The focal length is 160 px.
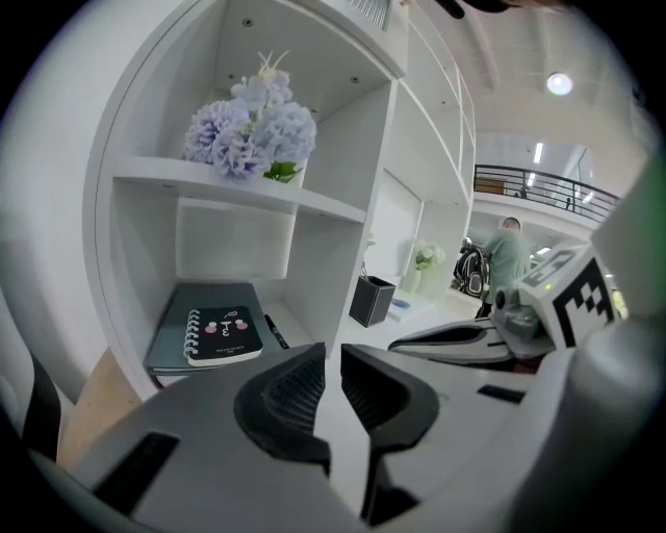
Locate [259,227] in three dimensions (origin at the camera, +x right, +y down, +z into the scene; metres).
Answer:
(-0.170, -0.090, 0.340)

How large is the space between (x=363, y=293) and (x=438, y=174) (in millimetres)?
471

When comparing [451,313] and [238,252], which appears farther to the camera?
[451,313]

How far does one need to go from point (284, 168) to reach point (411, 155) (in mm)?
424

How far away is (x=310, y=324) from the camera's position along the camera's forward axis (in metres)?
0.299

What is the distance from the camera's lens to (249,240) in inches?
13.19

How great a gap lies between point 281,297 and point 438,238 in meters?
0.776

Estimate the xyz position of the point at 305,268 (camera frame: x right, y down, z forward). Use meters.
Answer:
(-0.057, 0.004, 0.323)

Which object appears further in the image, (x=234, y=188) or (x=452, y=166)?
(x=452, y=166)

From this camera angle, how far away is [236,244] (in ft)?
1.048

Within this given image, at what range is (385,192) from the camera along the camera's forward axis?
1.857ft

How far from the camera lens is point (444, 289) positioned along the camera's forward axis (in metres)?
0.683

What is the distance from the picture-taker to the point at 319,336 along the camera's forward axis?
0.896 ft

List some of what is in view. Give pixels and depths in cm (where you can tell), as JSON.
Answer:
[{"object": "black pen", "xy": [275, 331]}, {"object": "person", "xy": [506, 260]}, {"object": "spiral notebook", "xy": [222, 336], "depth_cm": 15.5}]

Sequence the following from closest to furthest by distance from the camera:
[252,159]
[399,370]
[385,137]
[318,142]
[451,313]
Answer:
[399,370] → [252,159] → [385,137] → [318,142] → [451,313]

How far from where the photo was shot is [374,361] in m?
0.075

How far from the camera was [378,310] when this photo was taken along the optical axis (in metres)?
0.406

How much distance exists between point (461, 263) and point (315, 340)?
1.439 metres
